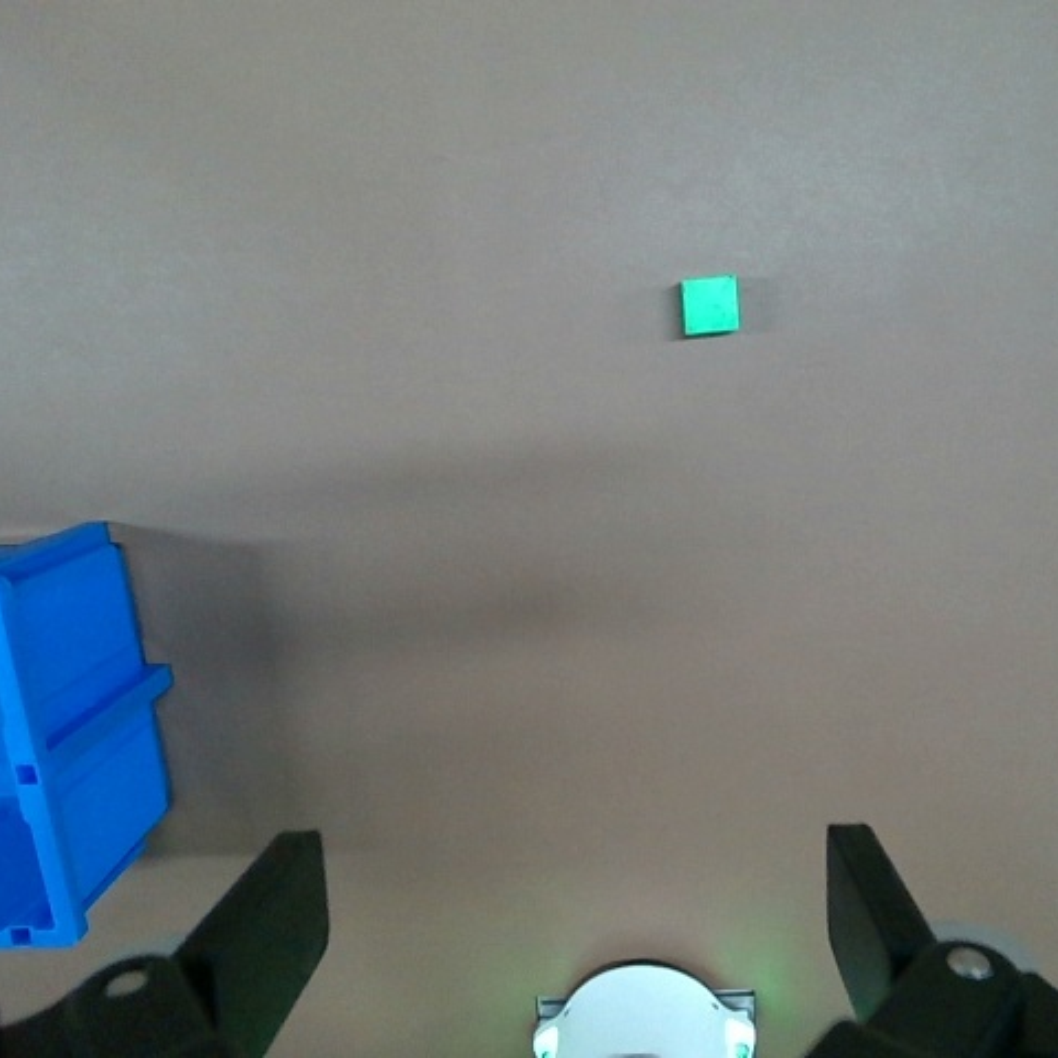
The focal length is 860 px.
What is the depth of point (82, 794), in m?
0.563
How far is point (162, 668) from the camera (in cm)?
65.6
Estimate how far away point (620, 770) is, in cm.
67.2
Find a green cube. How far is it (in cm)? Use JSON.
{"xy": [708, 303], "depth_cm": 55.0}
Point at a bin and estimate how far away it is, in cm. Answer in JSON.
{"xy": [36, 750], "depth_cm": 51.6}
